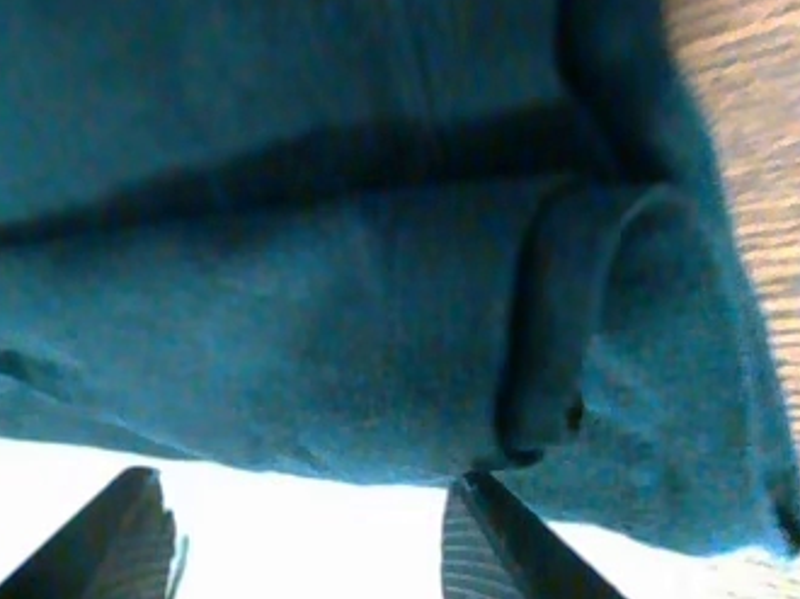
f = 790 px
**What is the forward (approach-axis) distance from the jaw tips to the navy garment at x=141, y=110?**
Approx. 72 millimeters.

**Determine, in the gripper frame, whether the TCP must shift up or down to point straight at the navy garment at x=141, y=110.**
Up.

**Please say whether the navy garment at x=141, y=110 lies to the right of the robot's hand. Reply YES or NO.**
NO.

